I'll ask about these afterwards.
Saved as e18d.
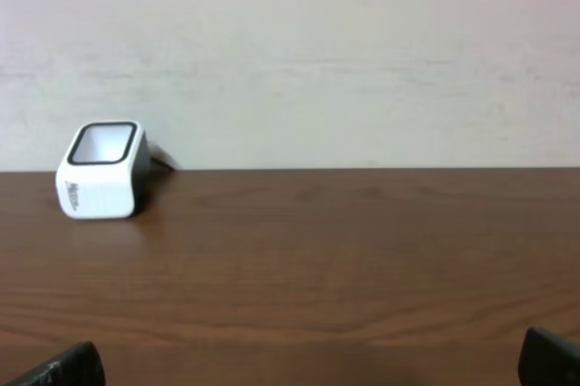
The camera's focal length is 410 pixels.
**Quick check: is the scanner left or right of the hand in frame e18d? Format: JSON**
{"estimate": "left"}

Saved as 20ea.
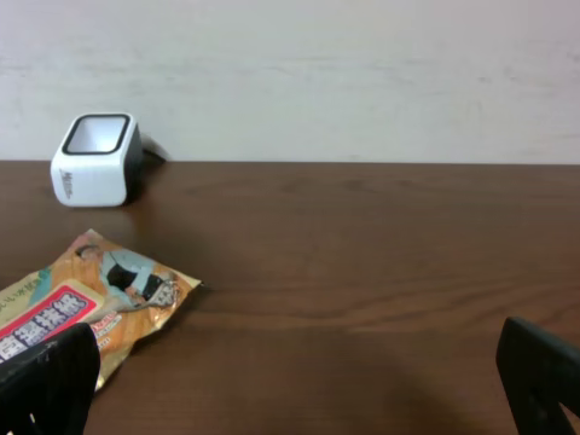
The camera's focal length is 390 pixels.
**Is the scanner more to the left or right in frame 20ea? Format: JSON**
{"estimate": "left"}

